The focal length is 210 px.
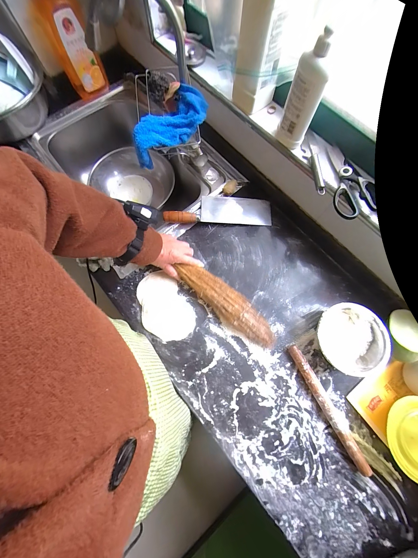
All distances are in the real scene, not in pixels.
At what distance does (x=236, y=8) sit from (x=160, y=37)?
13.71 inches

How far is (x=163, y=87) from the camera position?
0.552 meters

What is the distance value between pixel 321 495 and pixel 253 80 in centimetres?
90.0

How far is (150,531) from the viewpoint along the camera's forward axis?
1.081 metres

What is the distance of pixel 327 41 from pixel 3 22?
0.942 metres

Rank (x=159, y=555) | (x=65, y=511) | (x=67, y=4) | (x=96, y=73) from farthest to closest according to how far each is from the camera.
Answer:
1. (x=159, y=555)
2. (x=96, y=73)
3. (x=67, y=4)
4. (x=65, y=511)

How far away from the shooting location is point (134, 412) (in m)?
0.235

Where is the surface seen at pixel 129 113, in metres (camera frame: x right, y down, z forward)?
(-0.295, -0.617, 0.799)

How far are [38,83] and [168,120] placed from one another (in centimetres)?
48.8

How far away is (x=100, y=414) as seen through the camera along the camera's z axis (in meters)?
0.183

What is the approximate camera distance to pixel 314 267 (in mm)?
586

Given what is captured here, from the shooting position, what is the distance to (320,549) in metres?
0.419

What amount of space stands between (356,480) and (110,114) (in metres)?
1.281

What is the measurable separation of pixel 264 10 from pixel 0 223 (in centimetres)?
54.7

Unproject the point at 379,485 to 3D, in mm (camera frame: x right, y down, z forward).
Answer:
(359, 434, 451)

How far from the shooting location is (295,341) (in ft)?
1.734

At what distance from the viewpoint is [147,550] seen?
1030mm

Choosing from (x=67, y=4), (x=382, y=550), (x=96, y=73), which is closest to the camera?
(x=382, y=550)

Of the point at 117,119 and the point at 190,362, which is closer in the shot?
the point at 190,362

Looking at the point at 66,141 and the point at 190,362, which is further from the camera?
the point at 66,141

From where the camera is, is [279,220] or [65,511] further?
[279,220]

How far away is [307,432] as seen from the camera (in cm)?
47.5

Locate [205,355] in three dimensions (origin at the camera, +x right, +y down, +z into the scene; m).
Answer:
(-0.009, 0.186, 0.519)
